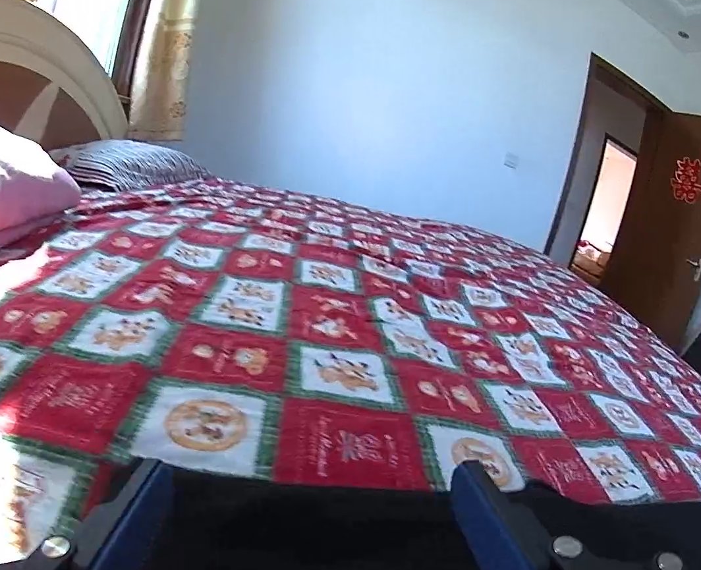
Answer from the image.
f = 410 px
<question>Measure the checked quilt near [321, 335] to the spot at [371, 114], straight line. (Unit: m) Just the number. Answer can't see it if you can't see it.</question>
<answer>2.13</answer>
<question>Which is nearer to the camera, would you say: the spot at [555, 495] or the spot at [486, 31]?</question>
<answer>spot at [555, 495]</answer>
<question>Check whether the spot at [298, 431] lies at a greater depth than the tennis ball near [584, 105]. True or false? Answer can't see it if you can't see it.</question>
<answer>can't see it</answer>
